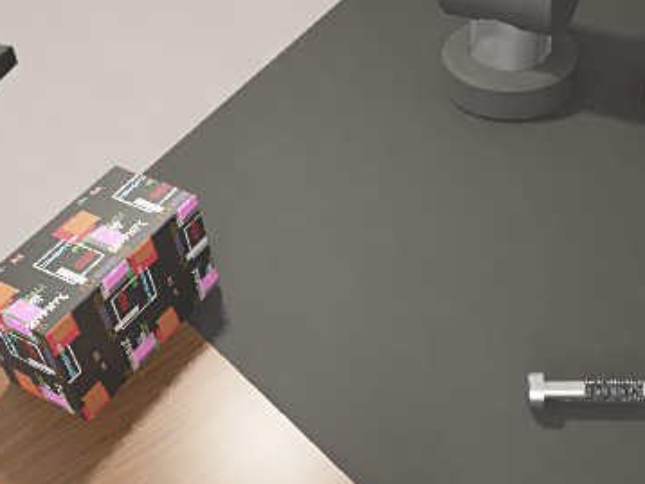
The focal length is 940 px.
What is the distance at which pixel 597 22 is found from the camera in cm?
85.0

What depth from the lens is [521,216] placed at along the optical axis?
2.218ft

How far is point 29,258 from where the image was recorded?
57.5 centimetres

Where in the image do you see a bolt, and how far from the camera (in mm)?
(579, 389), 542 mm

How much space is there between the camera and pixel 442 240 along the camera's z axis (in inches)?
26.28

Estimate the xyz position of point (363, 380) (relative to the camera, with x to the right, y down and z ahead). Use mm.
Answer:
(26, 87, 586)

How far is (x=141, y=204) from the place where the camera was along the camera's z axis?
1.969ft

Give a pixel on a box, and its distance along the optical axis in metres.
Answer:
(96, 290), 0.552 metres

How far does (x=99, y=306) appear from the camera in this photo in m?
0.559

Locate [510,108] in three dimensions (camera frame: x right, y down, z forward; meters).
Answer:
(0.152, -0.108, 0.746)

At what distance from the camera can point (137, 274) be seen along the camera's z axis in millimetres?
579

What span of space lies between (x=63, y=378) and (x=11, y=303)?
52 mm

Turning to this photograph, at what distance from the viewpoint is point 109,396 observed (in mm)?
594
